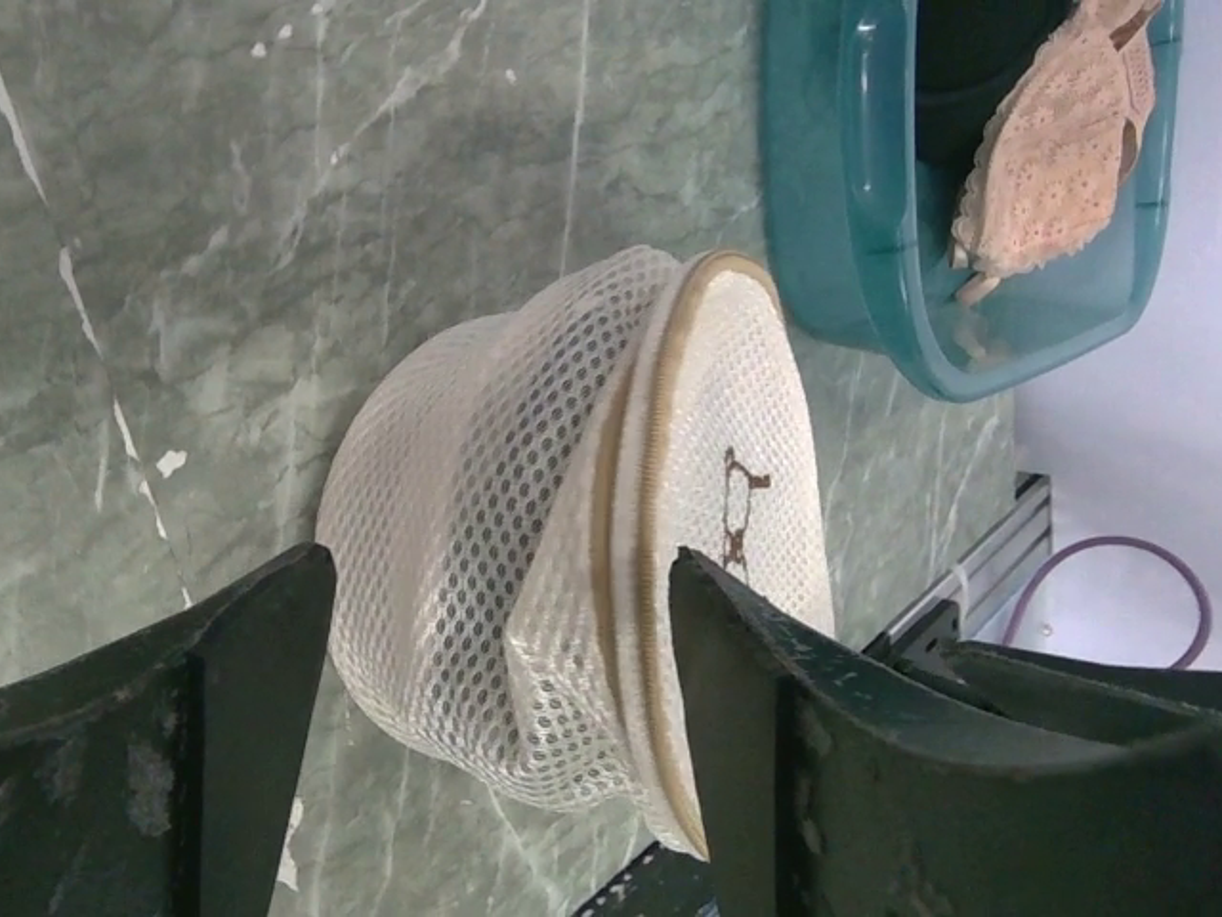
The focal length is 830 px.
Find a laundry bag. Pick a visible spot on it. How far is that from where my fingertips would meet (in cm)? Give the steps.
Where the fingertips would meet: at (498, 560), depth ~ 14.9 cm
Laundry bag: at (577, 444), depth ~ 18.9 cm
Ahead = object depth - fingertip depth = 18.9 - 14.9 = 4.0 cm
Right of the fingertips ~ 1.6 cm
Down from the fingertips ~ -2.2 cm
Distance = sqrt(ahead**2 + right**2 + down**2) = sqrt(4.0**2 + 1.6**2 + (-2.2)**2) = 4.8 cm
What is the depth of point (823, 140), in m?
0.340
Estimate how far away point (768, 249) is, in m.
0.402
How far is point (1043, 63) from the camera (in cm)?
43.7
